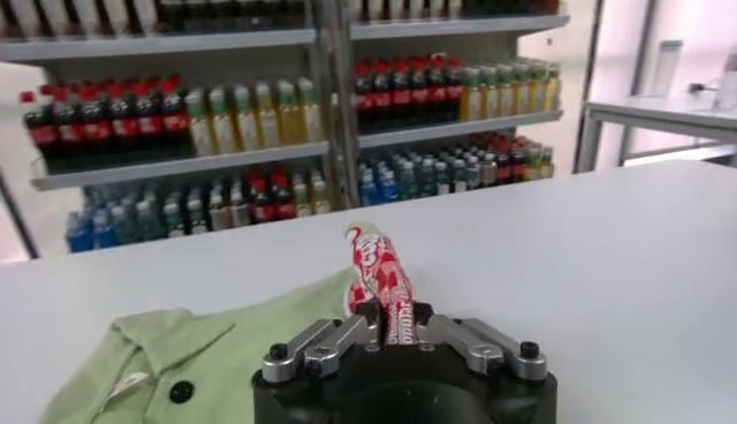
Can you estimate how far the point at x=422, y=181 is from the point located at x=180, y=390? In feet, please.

4.2 ft.

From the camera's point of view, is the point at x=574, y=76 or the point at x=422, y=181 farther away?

The point at x=574, y=76.

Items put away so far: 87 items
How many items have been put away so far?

So far, 87 items have been put away.

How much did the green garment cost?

Can't tell from the photo.

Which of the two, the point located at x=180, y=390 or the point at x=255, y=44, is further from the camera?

The point at x=255, y=44.

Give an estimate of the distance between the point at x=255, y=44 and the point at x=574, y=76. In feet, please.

5.1 ft.

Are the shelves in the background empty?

No, they hold bottles.

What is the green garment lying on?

The green garment is lying on a white table.

